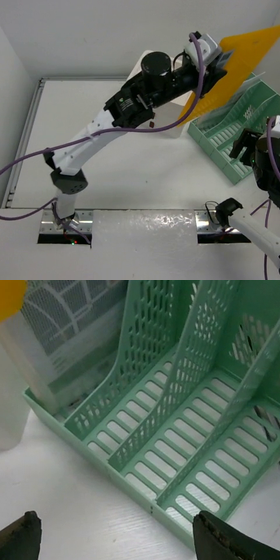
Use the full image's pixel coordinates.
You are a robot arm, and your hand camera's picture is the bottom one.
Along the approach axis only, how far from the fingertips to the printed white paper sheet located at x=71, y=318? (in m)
0.259 m.
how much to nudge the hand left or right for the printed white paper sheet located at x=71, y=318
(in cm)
Left: 4.7 cm.
